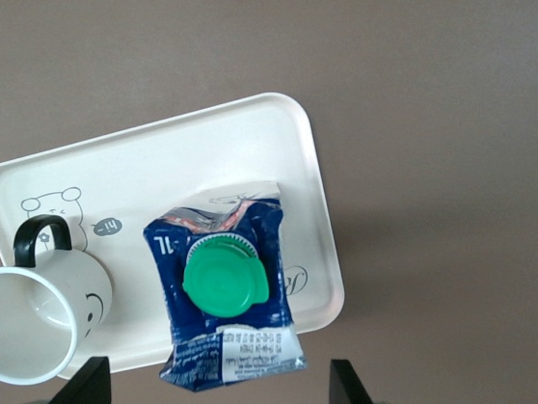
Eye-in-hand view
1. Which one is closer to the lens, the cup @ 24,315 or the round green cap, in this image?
The round green cap, it seems.
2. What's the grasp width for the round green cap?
About 3.3 cm, judging by the image.
